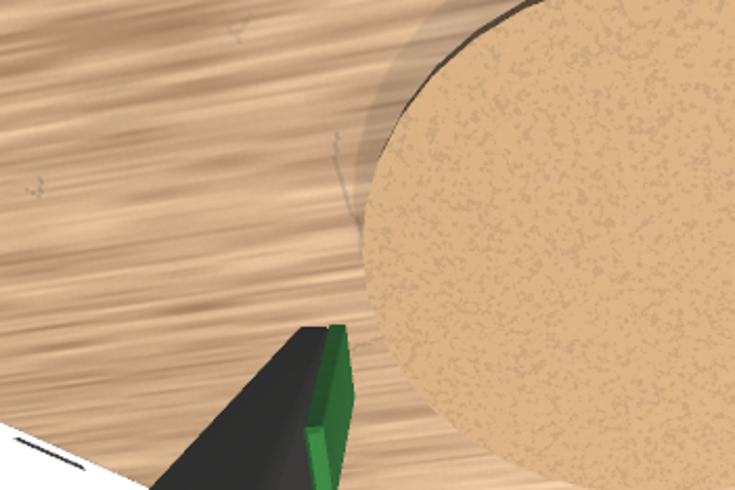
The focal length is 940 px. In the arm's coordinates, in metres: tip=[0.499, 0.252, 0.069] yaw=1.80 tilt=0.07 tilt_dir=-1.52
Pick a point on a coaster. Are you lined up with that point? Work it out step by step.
Coaster: at (660, 225)
Spot straight below the gripper: (581, 242)
Error right in the picture ≈ 0.011 m
Error up in the picture ≈ 0.003 m
Picture right, in the arm's axes = (cos(yaw), sin(yaw)) = (cos(1.80), sin(1.80)) = (-0.227, 0.974)
Picture up, in the arm's axes = (-sin(yaw), cos(yaw)) = (-0.974, -0.227)
Move = error right · picture right + error up · picture up = 0.011 · (-0.227, 0.974) + 0.003 · (-0.974, -0.227) = (-0.005, 0.010) m
Goal = tip + move = (0.499, 0.252) + (-0.005, 0.010) = (0.494, 0.262) m
Length of the move = √((-0.005)² + 0.010²) = 0.011 m
Lined up (within 0.02 m)? 0.011 < 0.02, so yes
